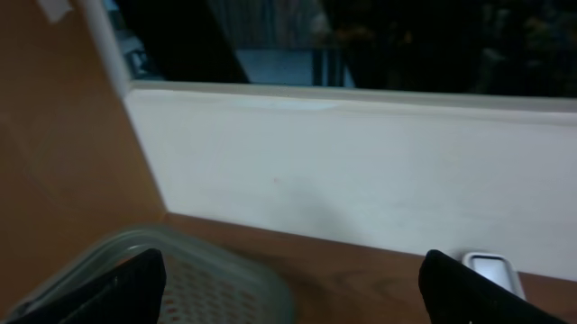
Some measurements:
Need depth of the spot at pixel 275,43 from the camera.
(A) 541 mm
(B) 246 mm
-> A
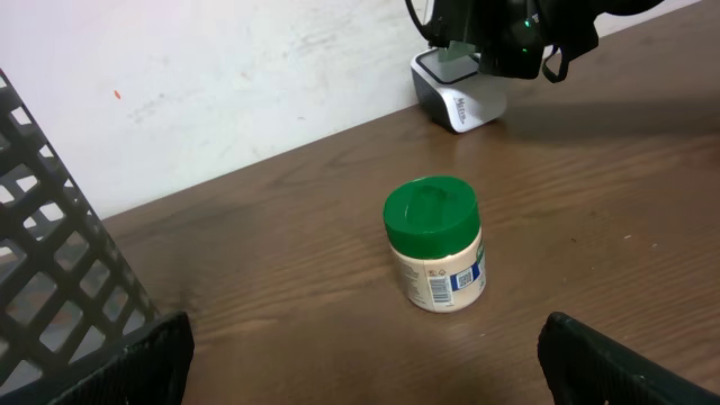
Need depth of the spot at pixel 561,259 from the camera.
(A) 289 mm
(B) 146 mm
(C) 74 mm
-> A
